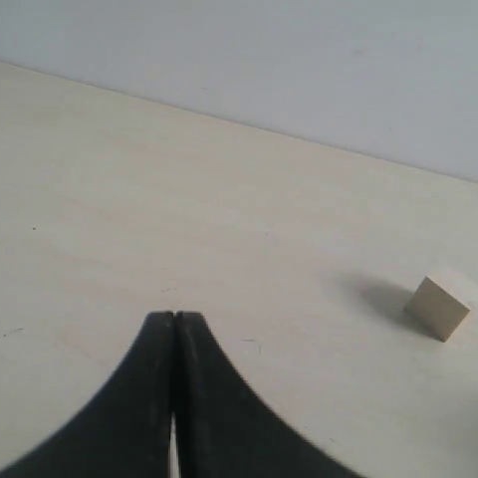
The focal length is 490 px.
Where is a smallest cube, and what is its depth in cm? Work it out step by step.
Location: (447, 296)
Edges: (426, 325), (465, 277)
Span in pixels = √((465 − 426)² + (325 − 277)²) = 62 px
True span ≈ 5.1 cm
Depth = focal length × true span ÷ span in pixels = 490 × 5.1 ÷ 62 = 40.3 cm
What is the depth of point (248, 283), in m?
0.412
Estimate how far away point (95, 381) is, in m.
0.310
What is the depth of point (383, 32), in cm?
57.4
